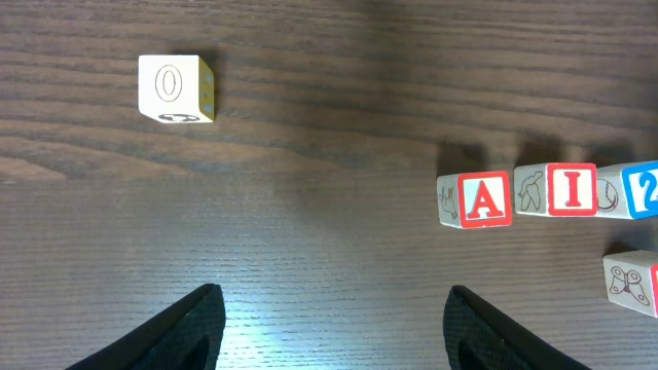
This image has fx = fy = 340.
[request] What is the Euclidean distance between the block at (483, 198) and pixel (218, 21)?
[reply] 7.4 inches
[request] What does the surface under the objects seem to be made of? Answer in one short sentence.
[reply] It seems to be made of wood.
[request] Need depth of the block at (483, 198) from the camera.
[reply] 7.1 inches
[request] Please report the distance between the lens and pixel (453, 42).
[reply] 8.4 inches
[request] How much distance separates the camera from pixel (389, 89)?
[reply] 8.2 inches
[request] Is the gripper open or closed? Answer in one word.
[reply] Open
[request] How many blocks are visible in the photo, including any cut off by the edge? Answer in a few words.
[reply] Five blocks
